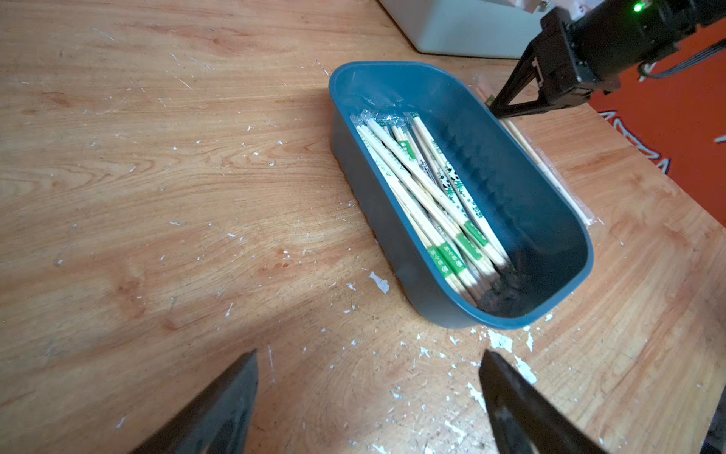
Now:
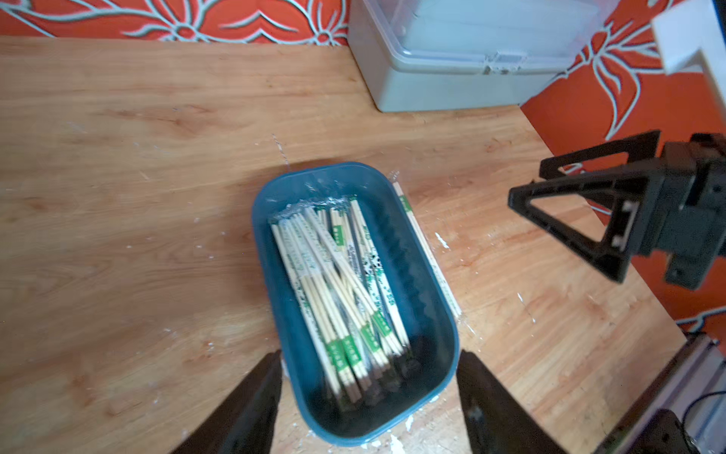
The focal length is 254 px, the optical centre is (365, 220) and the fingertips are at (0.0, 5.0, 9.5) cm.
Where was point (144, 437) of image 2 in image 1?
[217, 357]
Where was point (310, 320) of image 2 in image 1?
[409, 220]
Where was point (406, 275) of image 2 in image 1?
[487, 189]
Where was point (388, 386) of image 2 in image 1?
[503, 294]
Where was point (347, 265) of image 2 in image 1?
[425, 176]
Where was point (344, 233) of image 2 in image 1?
[412, 148]
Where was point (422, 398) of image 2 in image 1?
[558, 292]
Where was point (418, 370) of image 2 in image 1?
[529, 281]
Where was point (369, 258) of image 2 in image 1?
[445, 172]
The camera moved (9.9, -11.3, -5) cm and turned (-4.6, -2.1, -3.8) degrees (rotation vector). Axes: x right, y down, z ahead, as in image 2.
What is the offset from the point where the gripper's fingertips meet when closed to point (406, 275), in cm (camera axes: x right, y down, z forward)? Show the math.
Match in image 1: (487, 189)
Lens distortion: small
With the camera's turn undone = (487, 189) rotated by (4.6, 2.1, 3.8) degrees = (503, 176)
Parallax in y = 176 - 275 = -99 px
Pixels from centre = 176 - 220 = -44 px
Depth = (focal length · move down - pixels from centre · move ahead) / parallax = (254 · (-11.3) - (-44) · (-5)) / (-99) = (-2870.2 - 220) / (-99) = -3090.2 / (-99) = 31.2 cm
Right of the camera ≈ 5.0 cm
Down from the camera ≈ 6.3 cm
From the fingertips = (right, down, depth) - fingertips = (5.0, 6.3, 31.2) - (0.0, 5.0, 9.5) = (5.0, 1.3, 21.7) cm
Is that point where the fingertips would close? no
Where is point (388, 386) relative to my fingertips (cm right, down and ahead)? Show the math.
Match in image 1: (503, 294)
Lens distortion: small
With the camera's turn undone = (503, 294) rotated by (4.6, 2.1, 3.8) degrees = (508, 283)
Parallax in x = 508 - 388 = 120 px
Pixels from centre = 508 - 365 = 143 px
Depth = (focal length · move right - pixels from centre · move ahead) / parallax = (254 · 9.9 - 143 · (-5)) / 120 = (2514.6 - (-715)) / 120 = 3229.6 / 120 = 26.9 cm
Right of the camera ≈ 2.4 cm
Down from the camera ≈ 16.5 cm
From the fingertips = (right, down, depth) - fingertips = (2.4, 16.5, 26.9) - (0.0, 5.0, 9.5) = (2.4, 11.5, 17.4) cm
Is that point where the fingertips would close? no
